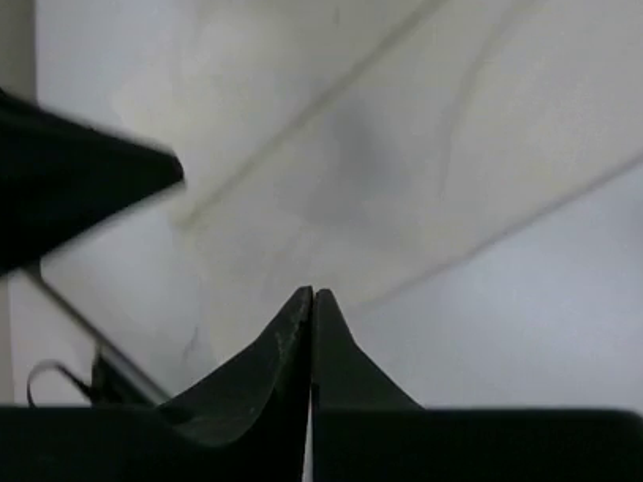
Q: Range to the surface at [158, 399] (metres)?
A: Approx. 0.573 m
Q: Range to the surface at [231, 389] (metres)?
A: Approx. 0.088 m
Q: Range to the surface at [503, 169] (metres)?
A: Approx. 0.304 m
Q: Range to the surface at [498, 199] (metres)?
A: Approx. 0.309 m
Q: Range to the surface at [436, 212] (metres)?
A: Approx. 0.335 m
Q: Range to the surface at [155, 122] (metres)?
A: Approx. 0.500 m
